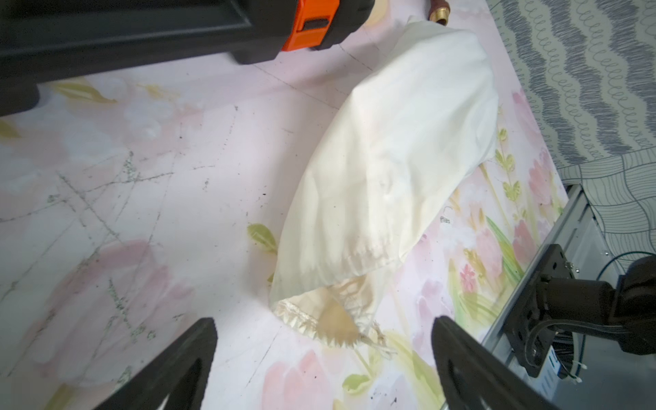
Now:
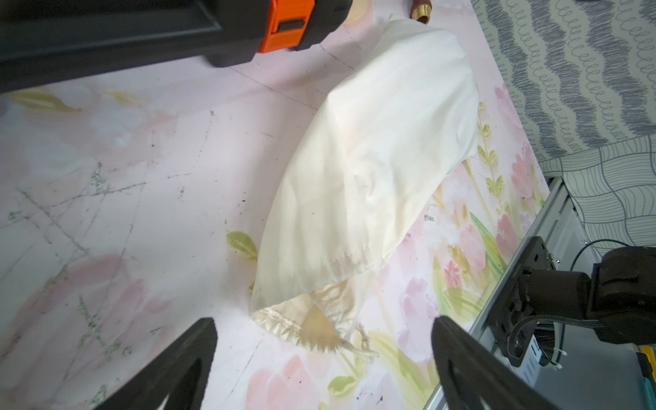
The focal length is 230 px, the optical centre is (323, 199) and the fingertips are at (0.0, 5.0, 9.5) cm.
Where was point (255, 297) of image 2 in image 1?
[275, 288]
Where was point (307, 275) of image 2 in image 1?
[328, 268]
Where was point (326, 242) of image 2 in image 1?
[347, 236]
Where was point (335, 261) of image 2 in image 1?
[356, 255]
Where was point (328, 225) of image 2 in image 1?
[349, 219]
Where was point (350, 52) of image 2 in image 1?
[368, 53]
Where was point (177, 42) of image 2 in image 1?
[206, 37]
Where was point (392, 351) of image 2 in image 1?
[407, 352]
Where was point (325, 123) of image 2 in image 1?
[349, 118]
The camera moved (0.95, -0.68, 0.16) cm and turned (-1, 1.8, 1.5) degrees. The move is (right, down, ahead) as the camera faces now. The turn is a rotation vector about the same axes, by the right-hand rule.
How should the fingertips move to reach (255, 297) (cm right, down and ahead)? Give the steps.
Same point in image 1: (275, 288)
Lens distortion: small
Without the rotation = (275, 288) rotated by (1, -1.8, -1.5) degrees = (270, 285)
Disparity in x = 270 − 255 = 15 px
Pixels from centre = 270 − 323 = -53 px
Depth = (focal length × move right − pixels from centre × move ahead) ÷ disparity = (230 × 0.95 − (-53) × 0.16) ÷ 15 = (218.5 − (-8.48)) ÷ 15 = 226.98 ÷ 15 = 15.1 cm
Right of the camera ≈ -4.5 cm
Down from the camera ≈ 6.0 cm
From the fingertips = (right, down, depth) − fingertips = (-4.5, 6.0, 15.1) − (0.0, 5.0, 9.5) = (-4.5, 1.0, 5.6) cm
Between the fingers? no
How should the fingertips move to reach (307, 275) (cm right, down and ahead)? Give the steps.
Same point in image 1: (328, 268)
Lens distortion: small
Without the rotation = (328, 268) rotated by (1, -1.8, -1.5) degrees = (323, 264)
Disparity in x = 323 − 307 = 16 px
Pixels from centre = 323 − 323 = 0 px
Depth = (focal length × move right − pixels from centre × move ahead) ÷ disparity = (230 × 0.95 − 0 × 0.16) ÷ 16 = (218.5 − 0) ÷ 16 = 218.5 ÷ 16 = 13.7 cm
Right of the camera ≈ -1.0 cm
Down from the camera ≈ 4.2 cm
From the fingertips = (right, down, depth) − fingertips = (-1.0, 4.2, 13.7) − (0.0, 5.0, 9.5) = (-1.0, -0.8, 4.2) cm
Between the fingers? no
